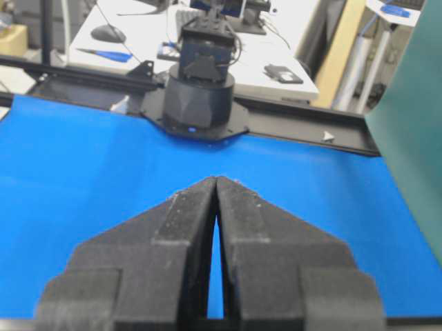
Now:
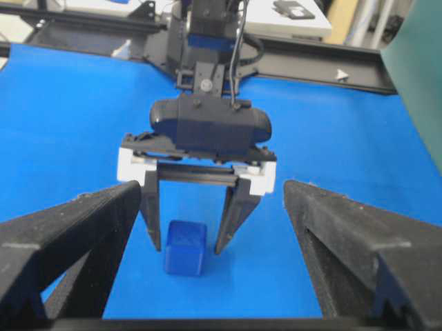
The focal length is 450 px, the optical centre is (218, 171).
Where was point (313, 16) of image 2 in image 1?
[302, 81]
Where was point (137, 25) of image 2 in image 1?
[135, 83]
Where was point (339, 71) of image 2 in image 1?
[325, 133]
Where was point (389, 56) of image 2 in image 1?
[372, 121]
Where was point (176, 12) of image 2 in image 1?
[173, 72]
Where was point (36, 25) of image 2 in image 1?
[38, 79]
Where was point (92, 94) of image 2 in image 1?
[89, 145]
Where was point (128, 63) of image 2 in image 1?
[125, 117]
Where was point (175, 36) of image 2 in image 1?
[171, 94]
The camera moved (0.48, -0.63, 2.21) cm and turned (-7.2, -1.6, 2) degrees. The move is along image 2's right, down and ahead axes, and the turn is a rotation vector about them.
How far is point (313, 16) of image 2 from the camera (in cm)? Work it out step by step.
Same point in image 1: (302, 81)
Lens distortion: small
With the camera's turn undone = (302, 81) rotated by (7.2, 1.6, -2) degrees = (314, 16)
Disparity in x = 314 - 313 = 1 px, too small to triangulate
Depth by eye ≈ 117.2 cm
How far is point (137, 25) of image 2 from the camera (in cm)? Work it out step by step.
Same point in image 1: (135, 83)
Lens distortion: small
With the camera's turn undone = (135, 83) rotated by (7.2, 1.6, -2) degrees = (141, 26)
Disparity in x = 141 - 137 = 4 px, too small to triangulate
Depth by eye ≈ 87.1 cm
